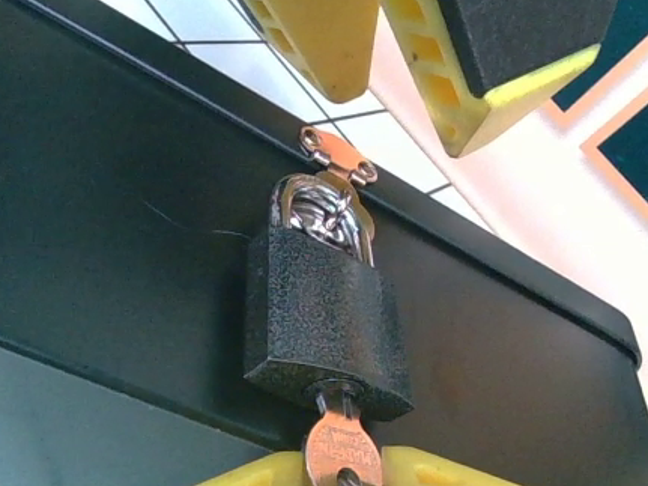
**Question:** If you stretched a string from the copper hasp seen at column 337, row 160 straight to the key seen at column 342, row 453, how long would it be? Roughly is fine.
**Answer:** 8 cm

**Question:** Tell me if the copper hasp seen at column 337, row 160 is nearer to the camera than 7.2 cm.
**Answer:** No

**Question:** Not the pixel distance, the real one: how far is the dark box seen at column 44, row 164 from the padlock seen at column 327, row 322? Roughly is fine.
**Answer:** 6 cm

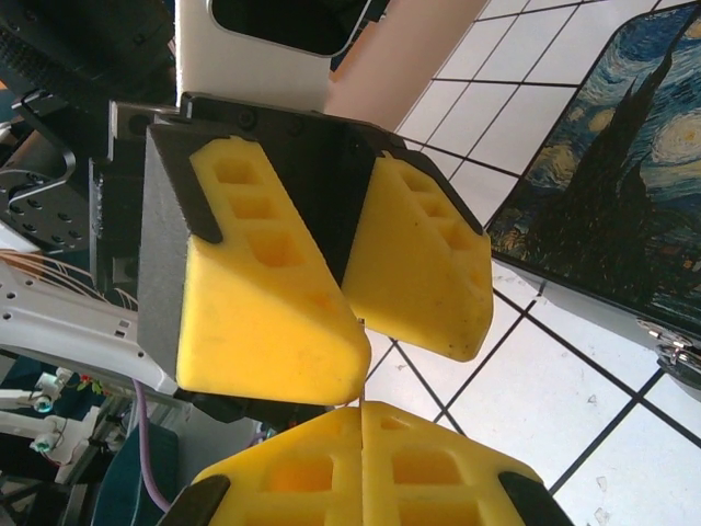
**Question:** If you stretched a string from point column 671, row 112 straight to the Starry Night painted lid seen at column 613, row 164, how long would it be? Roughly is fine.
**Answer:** 3 cm

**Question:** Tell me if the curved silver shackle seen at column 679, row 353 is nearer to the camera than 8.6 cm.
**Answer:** No

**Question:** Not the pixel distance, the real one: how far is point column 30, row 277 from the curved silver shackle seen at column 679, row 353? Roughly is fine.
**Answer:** 47 cm

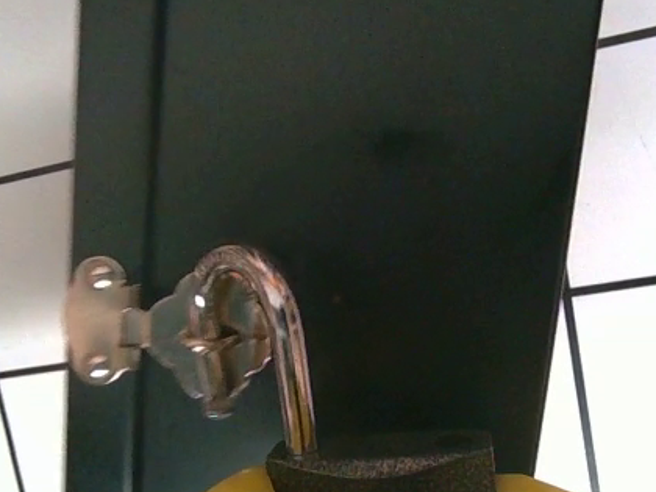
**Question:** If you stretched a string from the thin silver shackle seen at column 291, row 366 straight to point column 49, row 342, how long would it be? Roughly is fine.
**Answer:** 28 cm

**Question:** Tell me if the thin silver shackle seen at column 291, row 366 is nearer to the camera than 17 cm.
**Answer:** Yes

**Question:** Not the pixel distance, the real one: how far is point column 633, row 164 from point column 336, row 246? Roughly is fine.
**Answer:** 19 cm

